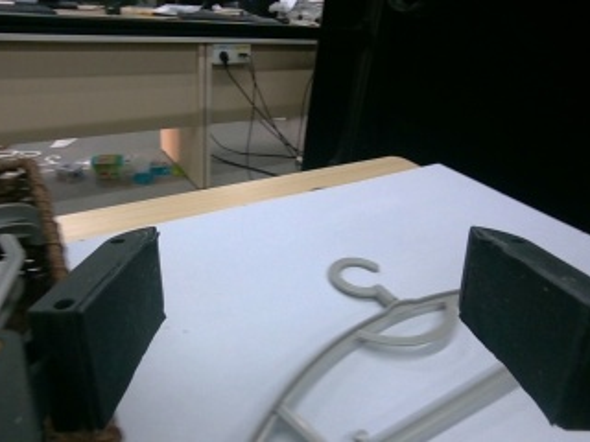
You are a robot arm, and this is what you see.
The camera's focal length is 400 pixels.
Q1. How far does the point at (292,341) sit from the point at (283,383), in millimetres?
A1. The straight-line distance between the point at (283,383) and the point at (292,341) is 42 millimetres.

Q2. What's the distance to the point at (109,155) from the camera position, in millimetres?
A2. The point at (109,155) is at a depth of 1977 millimetres.

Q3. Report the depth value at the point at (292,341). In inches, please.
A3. The point at (292,341) sits 13 inches from the camera.

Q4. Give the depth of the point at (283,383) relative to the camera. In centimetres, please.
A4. From the viewpoint of this photo, the point at (283,383) is 30 centimetres away.

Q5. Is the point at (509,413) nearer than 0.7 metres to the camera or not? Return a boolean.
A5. True

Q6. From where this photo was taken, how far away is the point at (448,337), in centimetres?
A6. In this image, the depth of the point at (448,337) is roughly 36 centimetres.

